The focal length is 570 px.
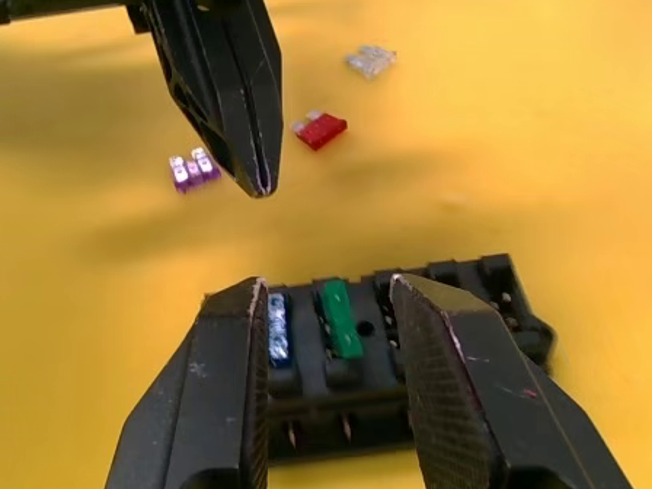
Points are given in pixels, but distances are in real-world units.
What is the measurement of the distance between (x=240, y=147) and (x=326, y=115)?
0.090m

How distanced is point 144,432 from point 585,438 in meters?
0.049

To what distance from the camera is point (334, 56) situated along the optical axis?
28.4 centimetres

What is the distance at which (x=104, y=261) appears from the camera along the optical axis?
0.686 feet

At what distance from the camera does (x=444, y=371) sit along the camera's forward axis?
0.246 ft

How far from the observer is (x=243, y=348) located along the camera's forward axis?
0.072 metres

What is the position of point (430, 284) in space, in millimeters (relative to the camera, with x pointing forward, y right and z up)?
(98, 17, -7)

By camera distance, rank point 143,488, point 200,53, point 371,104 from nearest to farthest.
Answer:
point 143,488, point 200,53, point 371,104

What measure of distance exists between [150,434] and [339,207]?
170 millimetres

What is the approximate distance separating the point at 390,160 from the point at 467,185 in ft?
0.108

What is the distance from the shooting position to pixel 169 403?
0.065 metres

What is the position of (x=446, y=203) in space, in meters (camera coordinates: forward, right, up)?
(0.227, 0.046, 0.016)

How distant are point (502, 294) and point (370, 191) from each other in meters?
0.079

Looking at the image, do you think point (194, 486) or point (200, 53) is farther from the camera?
point (200, 53)

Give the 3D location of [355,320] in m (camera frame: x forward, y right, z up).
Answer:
(0.159, 0.008, -0.021)

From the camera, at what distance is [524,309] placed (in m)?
0.164

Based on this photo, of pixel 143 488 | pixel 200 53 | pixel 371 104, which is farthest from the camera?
pixel 371 104

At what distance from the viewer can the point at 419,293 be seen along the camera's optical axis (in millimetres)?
91

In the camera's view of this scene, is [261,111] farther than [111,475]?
Yes

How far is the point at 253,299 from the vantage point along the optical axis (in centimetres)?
8.4

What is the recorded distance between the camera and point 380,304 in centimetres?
16.4

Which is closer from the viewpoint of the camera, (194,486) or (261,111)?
(194,486)

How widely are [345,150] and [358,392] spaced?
12.4cm
